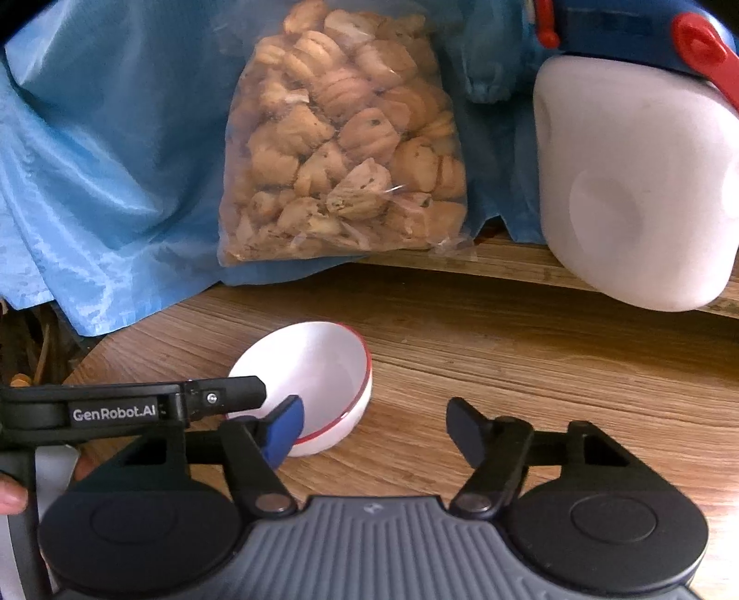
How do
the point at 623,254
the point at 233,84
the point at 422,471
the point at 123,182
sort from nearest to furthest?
the point at 623,254, the point at 422,471, the point at 233,84, the point at 123,182

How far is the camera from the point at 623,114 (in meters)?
0.074

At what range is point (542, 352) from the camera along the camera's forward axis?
0.192 m

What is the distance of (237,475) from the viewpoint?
0.206 ft

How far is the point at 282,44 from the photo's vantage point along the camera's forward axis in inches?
5.01

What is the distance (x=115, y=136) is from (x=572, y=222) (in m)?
0.402

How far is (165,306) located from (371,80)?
1.133 feet

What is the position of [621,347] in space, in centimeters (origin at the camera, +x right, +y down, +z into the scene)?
(15.7, 1.7, 17.6)

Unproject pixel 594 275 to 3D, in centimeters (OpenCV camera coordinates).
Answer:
(9.1, -1.9, 12.0)

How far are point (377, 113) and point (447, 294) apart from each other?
0.149 meters

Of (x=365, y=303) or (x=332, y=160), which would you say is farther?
(x=365, y=303)

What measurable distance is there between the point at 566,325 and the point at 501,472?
173mm

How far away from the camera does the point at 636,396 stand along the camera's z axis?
0.149 m

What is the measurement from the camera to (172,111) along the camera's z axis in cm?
22.6

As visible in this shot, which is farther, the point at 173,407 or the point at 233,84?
the point at 233,84

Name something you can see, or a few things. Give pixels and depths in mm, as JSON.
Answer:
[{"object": "white red-rimmed bowl", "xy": [318, 393], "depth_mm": 189}, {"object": "wooden desk", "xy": [531, 369], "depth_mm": 185}]

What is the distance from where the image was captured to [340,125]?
139 millimetres

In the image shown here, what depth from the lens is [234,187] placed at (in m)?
0.180
